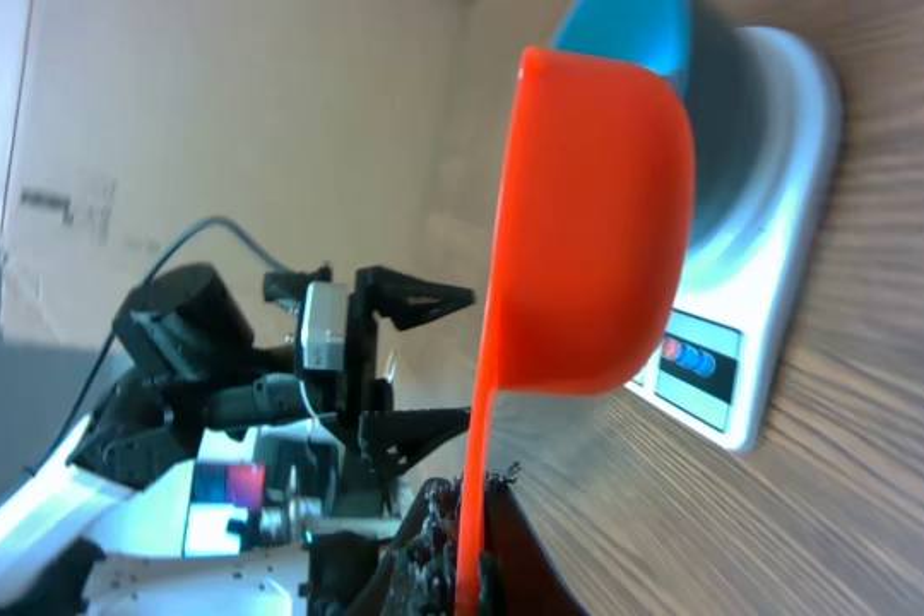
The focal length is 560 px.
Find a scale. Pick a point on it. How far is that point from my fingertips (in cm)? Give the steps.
Where the fingertips would meet: at (478, 509), depth ≈ 9.5 cm
Scale: at (702, 382), depth ≈ 30.2 cm
Ahead = object depth - fingertip depth = 30.2 - 9.5 = 20.7 cm
Right of the fingertips ≈ 12.1 cm
Down from the fingertips ≈ 0.7 cm
Distance = √(ahead² + right² + down²) = √(20.7² + 12.1² + 0.7²) = 24.0 cm
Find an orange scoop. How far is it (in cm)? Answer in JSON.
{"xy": [596, 189], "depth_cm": 9.4}
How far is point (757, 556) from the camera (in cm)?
27.2
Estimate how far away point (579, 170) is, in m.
0.093
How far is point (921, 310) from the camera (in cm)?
21.9
